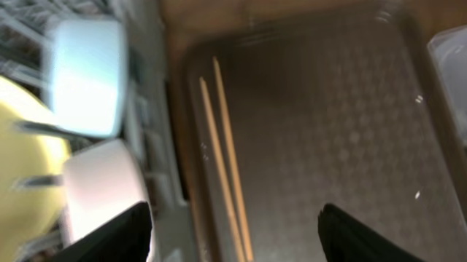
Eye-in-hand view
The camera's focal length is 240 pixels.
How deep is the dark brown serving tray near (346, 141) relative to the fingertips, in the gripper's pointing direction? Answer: Around 171 mm to go.
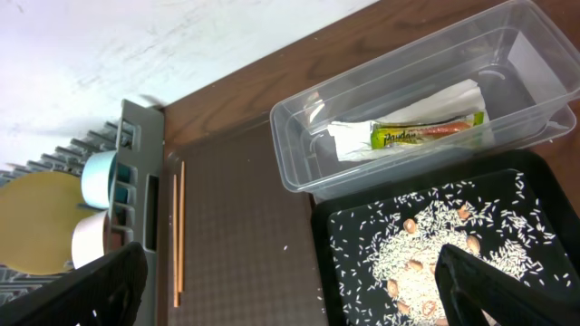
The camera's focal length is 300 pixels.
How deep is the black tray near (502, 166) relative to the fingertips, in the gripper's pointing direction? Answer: Around 246 mm to go.
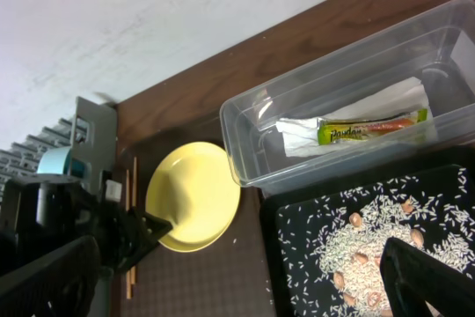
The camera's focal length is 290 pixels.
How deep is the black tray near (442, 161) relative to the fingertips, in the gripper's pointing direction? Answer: Around 247 mm to go.
